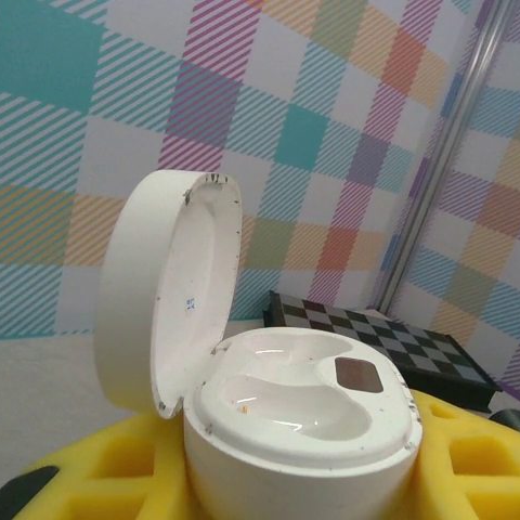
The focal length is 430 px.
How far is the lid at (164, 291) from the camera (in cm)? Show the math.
Real size ≈ 3.8 cm
Opposite edges: (145, 411), (185, 171)
Size in the image = √((185 − 145)² + (411 − 171)²) = 243 px
Distance from the camera = focal length × real size ÷ size in the image = 430 × 3.8 ÷ 243 = 6.7 cm
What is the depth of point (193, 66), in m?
0.504
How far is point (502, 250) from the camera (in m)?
0.835
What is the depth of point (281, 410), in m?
0.065
